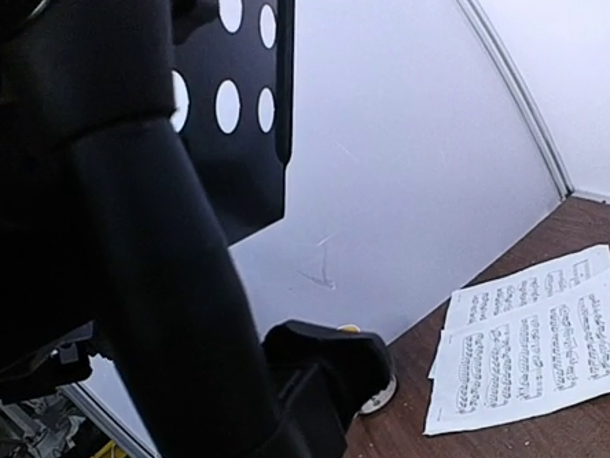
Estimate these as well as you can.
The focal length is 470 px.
Report the depth value at the spot at pixel <313, 282>. (Unit: cm) No need to be exact.
82cm

Guess how far the spot at pixel <353, 431> is from the lens. (Unit: cm) No need to be exact.
66cm

Find the depth of the spot at pixel <515, 400>. (Unit: cm) No need to be exact.
52cm

What is the direct line distance between the spot at pixel <353, 431> and the spot at pixel <437, 410>, in cm? No need to be exact.
14cm

Tell me the distance from the viewpoint to the spot at pixel <437, 410>. (Unit: cm) No need to be exact.
60cm

Does the spot at pixel <348, 15> or the spot at pixel <552, 374> sit farther from the camera?
the spot at pixel <348, 15>

The spot at pixel <397, 191> — depth, in cm? No need to be exact.
82cm

